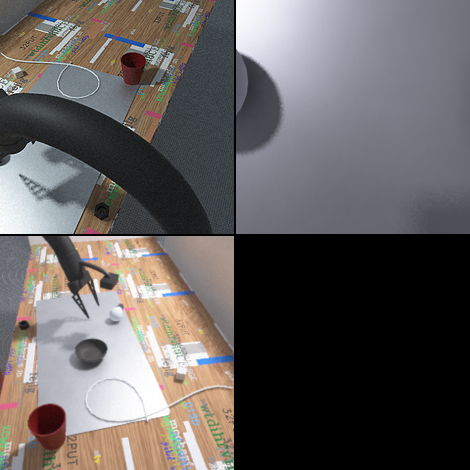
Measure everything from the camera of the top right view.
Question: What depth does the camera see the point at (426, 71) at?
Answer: The depth is 169 mm.

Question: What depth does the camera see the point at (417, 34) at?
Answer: The depth is 167 mm.

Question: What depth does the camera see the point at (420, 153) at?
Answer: The depth is 173 mm.

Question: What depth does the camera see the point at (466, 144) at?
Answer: The depth is 175 mm.

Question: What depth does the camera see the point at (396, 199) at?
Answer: The depth is 174 mm.

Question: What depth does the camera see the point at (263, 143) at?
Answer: The depth is 163 mm.

